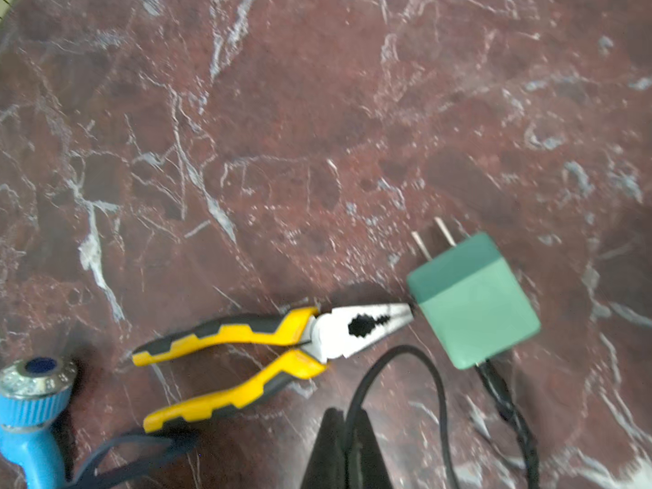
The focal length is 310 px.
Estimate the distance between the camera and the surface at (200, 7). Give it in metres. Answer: From where the picture was taken, the surface at (200, 7) is about 0.223 metres away.
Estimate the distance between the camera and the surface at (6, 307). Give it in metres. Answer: From where the picture was taken, the surface at (6, 307) is about 0.264 metres away.
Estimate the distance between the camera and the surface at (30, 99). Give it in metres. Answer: From where the picture was taken, the surface at (30, 99) is about 0.274 metres away.
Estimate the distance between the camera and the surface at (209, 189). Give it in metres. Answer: From where the picture was taken, the surface at (209, 189) is about 0.209 metres away.
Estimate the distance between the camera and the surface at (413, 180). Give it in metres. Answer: From where the picture was taken, the surface at (413, 180) is about 0.166 metres away.
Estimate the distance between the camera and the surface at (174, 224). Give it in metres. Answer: From where the picture was taken, the surface at (174, 224) is about 0.216 metres away.
